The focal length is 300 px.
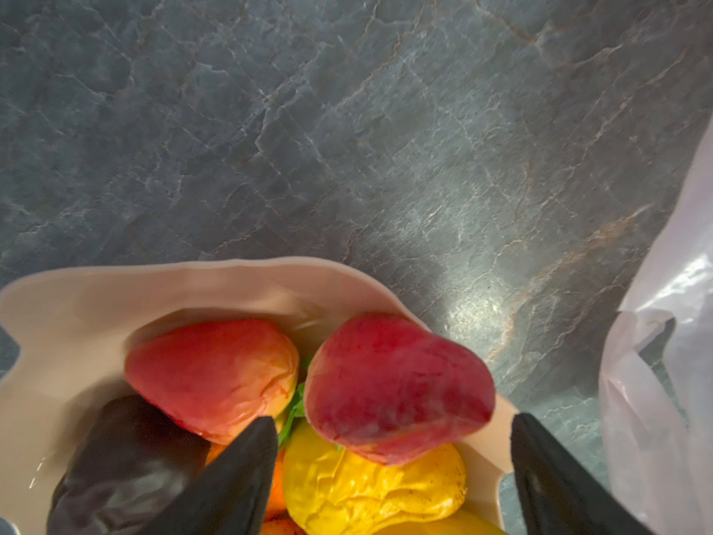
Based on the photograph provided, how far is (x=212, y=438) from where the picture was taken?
0.130m

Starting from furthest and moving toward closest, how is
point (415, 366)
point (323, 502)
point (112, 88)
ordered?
point (112, 88) → point (323, 502) → point (415, 366)

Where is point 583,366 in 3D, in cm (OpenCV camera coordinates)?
(14.8, 6.0, 18.1)

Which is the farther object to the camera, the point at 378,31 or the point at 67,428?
the point at 67,428

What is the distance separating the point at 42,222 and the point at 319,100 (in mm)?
151

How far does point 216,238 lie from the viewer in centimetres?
16.7

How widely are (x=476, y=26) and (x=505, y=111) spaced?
0.037 m

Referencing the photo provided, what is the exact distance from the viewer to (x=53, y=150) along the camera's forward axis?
0.517 ft

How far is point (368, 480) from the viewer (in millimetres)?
129

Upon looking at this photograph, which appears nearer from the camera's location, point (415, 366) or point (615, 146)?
point (415, 366)

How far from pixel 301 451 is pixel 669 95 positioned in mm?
237

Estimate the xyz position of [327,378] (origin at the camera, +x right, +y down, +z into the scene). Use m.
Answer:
(-0.009, 0.034, 0.101)

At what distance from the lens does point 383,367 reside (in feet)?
0.299

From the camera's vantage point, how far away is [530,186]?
5.89 inches

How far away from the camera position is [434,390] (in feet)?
0.271

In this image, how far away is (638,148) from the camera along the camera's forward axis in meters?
0.141

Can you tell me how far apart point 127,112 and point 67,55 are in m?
0.029

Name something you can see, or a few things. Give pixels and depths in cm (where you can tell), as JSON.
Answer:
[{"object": "red fruit", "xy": [395, 389], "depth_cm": 8.7}, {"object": "dish", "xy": [141, 282]}, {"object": "table", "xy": [372, 138], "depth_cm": 14.7}]
